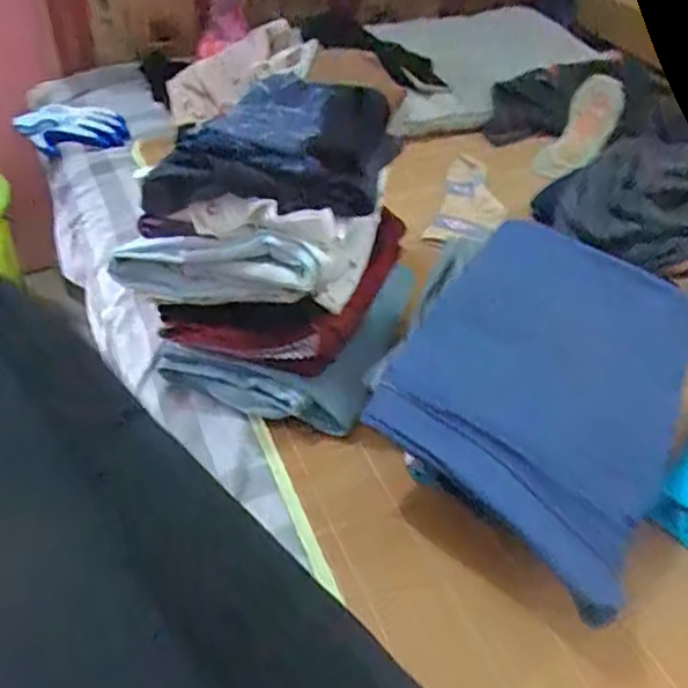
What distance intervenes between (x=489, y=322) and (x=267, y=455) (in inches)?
9.81

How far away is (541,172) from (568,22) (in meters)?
0.397

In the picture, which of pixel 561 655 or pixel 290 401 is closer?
pixel 561 655

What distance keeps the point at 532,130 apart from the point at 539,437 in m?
0.693

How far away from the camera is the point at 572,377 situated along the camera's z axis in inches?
24.64

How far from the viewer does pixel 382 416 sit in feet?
2.000

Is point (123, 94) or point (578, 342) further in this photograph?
point (123, 94)

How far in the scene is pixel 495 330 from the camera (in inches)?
24.58

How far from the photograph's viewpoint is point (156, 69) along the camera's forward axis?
1.190 meters

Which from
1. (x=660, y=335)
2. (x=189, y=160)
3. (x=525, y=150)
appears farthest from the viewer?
(x=525, y=150)

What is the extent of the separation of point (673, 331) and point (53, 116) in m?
0.990

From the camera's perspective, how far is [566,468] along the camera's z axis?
0.592 m

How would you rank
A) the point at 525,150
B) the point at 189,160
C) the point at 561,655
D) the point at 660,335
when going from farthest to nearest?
the point at 525,150
the point at 660,335
the point at 189,160
the point at 561,655

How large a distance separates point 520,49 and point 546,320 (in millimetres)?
809

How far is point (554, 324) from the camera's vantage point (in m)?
0.626

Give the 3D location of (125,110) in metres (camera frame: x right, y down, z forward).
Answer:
(-0.386, -0.413, 1.156)

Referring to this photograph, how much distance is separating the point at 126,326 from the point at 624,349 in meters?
0.531

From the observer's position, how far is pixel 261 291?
58.9 cm

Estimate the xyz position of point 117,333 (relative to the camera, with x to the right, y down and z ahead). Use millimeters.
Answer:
(-255, -12, 742)

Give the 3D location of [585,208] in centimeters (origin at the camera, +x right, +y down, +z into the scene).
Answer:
(30.3, -17.0, 80.8)

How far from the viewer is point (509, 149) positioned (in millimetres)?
1098

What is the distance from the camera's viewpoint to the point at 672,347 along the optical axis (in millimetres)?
608
